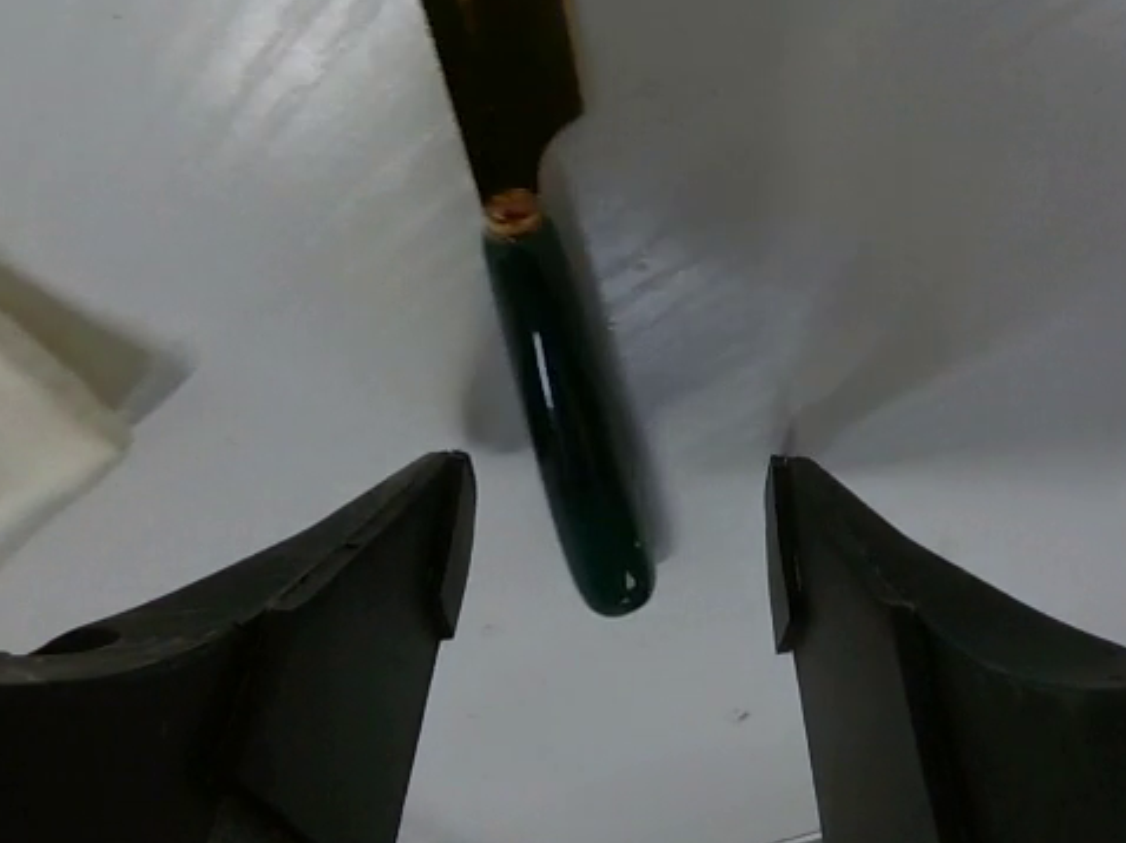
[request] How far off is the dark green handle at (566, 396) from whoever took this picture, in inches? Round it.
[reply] In camera coordinates, the dark green handle at (566, 396) has a depth of 5in.
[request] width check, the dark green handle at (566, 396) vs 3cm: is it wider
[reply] nope
